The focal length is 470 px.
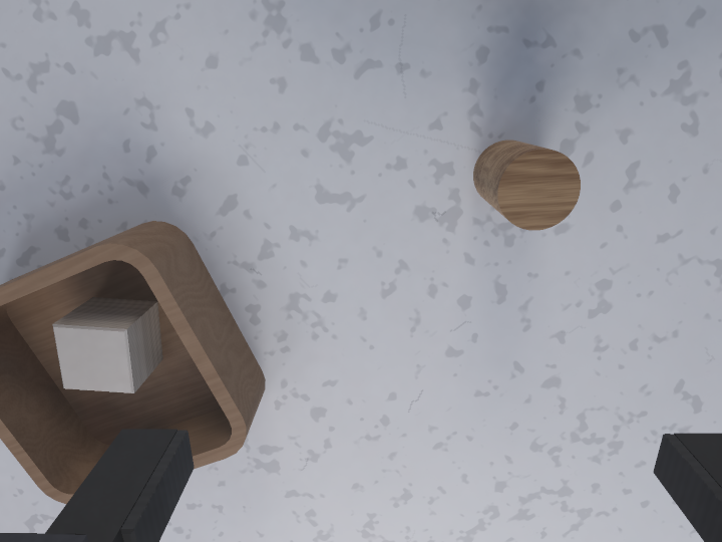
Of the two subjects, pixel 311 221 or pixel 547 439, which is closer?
pixel 311 221

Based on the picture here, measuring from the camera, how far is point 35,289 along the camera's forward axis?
0.173 meters

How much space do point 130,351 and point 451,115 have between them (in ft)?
0.507

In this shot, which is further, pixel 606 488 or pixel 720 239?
pixel 606 488

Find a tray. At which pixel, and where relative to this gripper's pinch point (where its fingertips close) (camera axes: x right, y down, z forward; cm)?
(166,399), offset (-10.4, 2.4, 12.7)

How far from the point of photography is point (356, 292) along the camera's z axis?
0.677 feet

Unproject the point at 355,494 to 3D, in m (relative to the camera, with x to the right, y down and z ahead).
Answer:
(-0.003, 0.115, 0.243)

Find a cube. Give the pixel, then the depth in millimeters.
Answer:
(108, 344), 183 millimeters

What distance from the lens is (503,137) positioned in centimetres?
18.3

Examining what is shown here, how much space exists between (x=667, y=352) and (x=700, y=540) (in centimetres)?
11.6

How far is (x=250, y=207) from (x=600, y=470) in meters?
0.209

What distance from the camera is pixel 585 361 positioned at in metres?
0.214

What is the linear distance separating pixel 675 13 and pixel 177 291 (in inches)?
8.07

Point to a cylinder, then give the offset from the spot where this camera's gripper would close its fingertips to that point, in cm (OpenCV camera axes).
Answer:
(527,184), offset (4.0, -6.4, 5.2)

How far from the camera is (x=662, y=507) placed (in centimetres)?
24.0

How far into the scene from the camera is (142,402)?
8.87 inches

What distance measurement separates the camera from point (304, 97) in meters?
0.181

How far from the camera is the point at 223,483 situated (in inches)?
9.59

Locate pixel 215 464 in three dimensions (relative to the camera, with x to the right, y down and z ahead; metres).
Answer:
(-0.074, 0.098, 0.240)

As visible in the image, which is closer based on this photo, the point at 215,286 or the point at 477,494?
the point at 215,286
